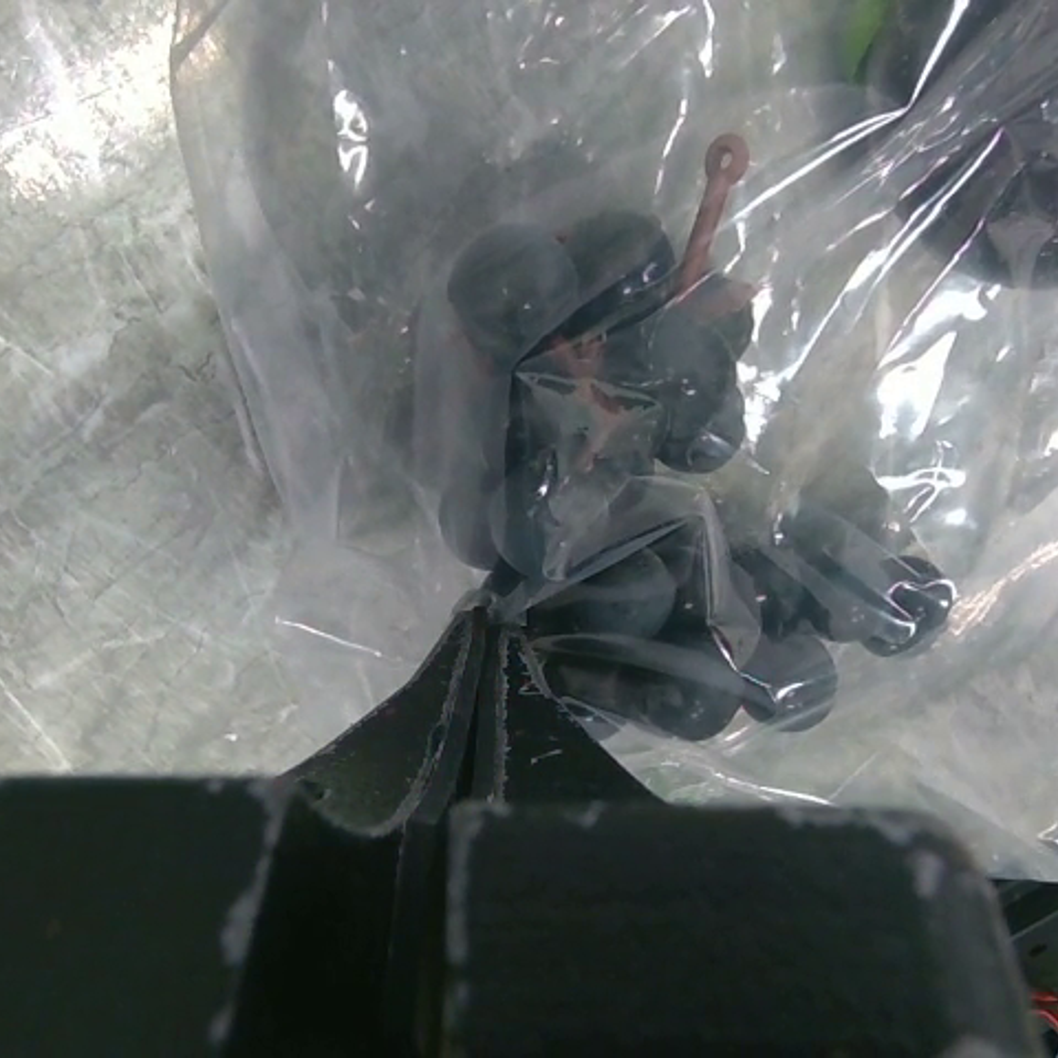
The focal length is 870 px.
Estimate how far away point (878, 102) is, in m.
0.154
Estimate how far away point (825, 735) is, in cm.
23.3
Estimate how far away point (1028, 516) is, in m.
0.210
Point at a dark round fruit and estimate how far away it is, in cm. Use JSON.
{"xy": [512, 287], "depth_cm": 15.2}
